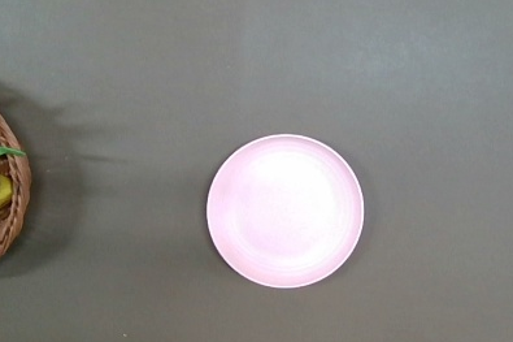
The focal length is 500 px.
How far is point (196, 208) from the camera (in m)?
0.65
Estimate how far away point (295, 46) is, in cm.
62.8
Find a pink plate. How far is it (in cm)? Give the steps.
Location: (283, 198)
Edge pixels: (207, 211), (362, 211)
Apparent size = 362 − 207 = 155 px
Physical size ≈ 19.6 cm
Depth = focal length × physical size / apparent size = 500 × 19.6 / 155 = 63.2 cm
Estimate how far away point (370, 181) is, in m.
0.66
